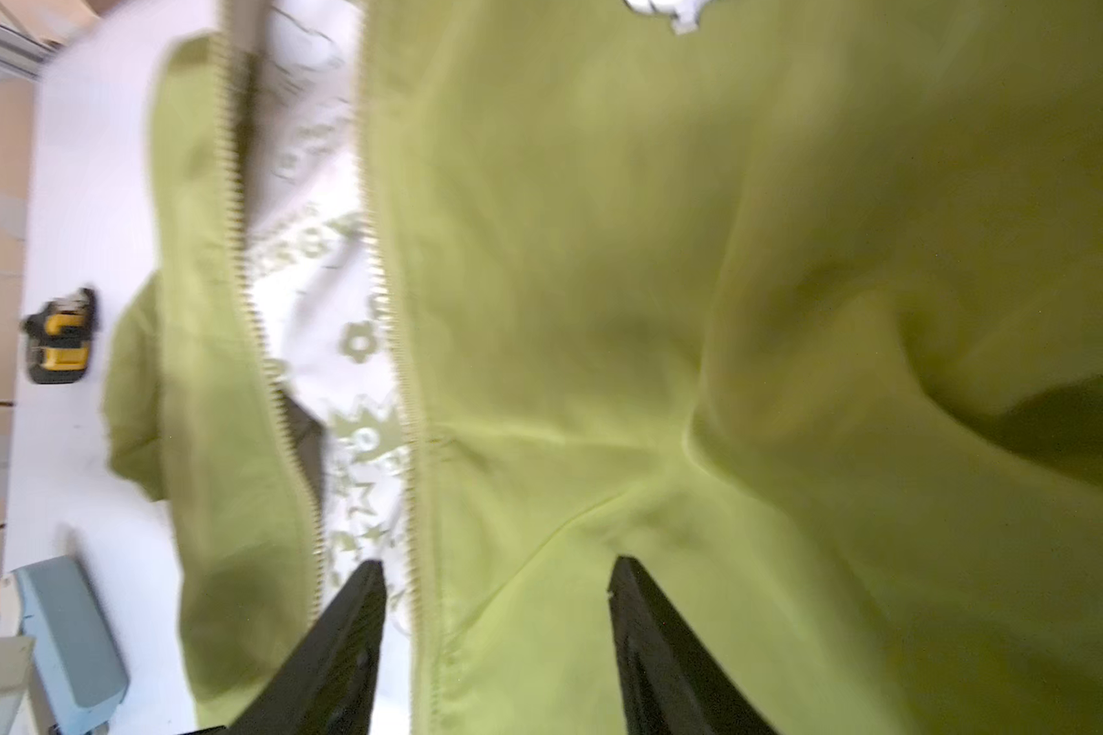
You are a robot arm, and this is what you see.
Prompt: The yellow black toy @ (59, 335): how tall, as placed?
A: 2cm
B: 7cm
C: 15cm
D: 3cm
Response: D: 3cm

